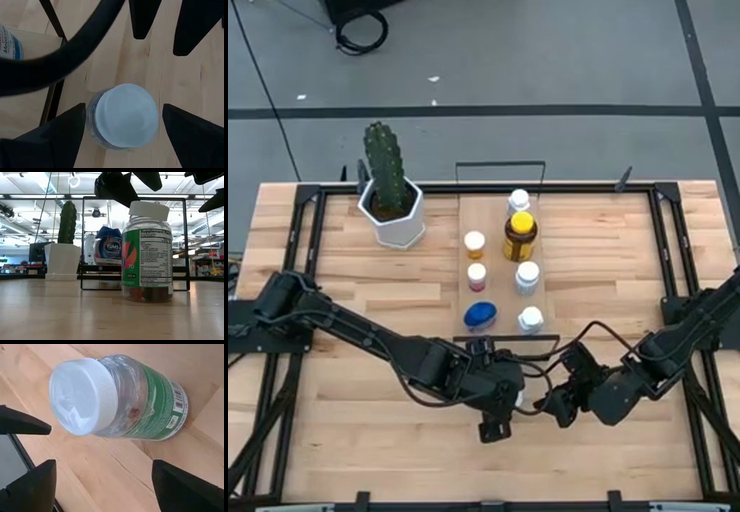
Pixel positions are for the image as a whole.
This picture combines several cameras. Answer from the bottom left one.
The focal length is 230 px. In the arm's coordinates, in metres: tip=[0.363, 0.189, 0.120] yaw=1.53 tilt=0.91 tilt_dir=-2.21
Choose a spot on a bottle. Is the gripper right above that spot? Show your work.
Bottle: at (119, 397)
Spot straight below the gripper: (204, 461)
Error right in the picture ≈ -0.012 m
Error up in the picture ≈ 0.042 m
Picture right, in the arm's axes = (cos(yaw), sin(yaw)) = (cos(1.53), sin(1.53)) = (0.041, 0.999)
Picture up, in the arm's axes = (-sin(yaw), cos(yaw)) = (-0.999, 0.041)
Move = error right × picture right + error up × picture up = -0.012 × (0.041, 0.999) + 0.042 × (-0.999, 0.041) = (-0.042, -0.010) m
Target = tip + move = (0.363, 0.189) + (-0.042, -0.010) = (0.321, 0.179) m
Distance to move = √((-0.042)² + (-0.010)²) = 0.043 m
Lined up (within 0.02 m)? 0.043 ≥ 0.02, so no
